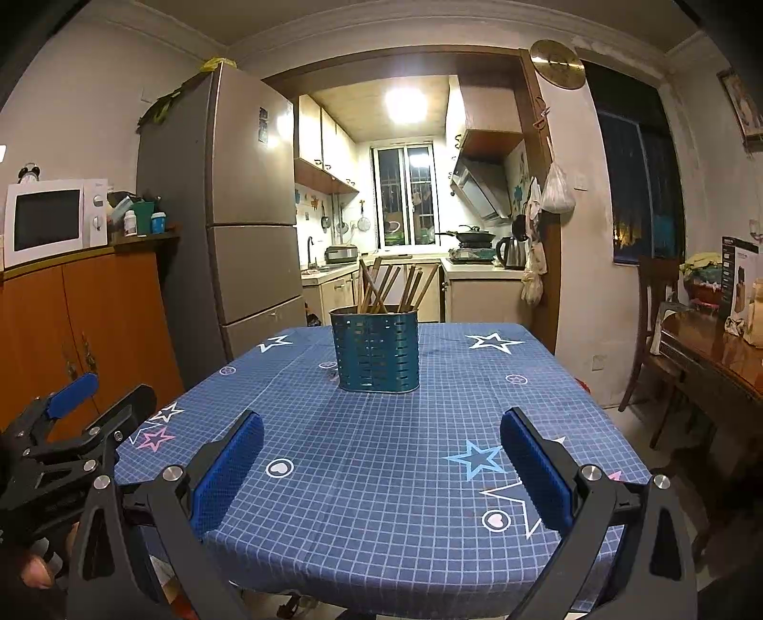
> For moving the tall fridge near [218, 162] to the metal basket near [377, 347], state the direction in the image: up or down.
Down.
> Seen from the camera, does the tall fridge near [218, 162] have to move closer or farther to get over to the metal basket near [377, 347]?
Closer.
> If the tall fridge near [218, 162] stays put, which way does the metal basket near [377, 347] go to reach it, right or left?
Left.
> Robot gripper fingers open to 300 mm: is the metal basket near [377, 347] too wide to fit between them?
No.
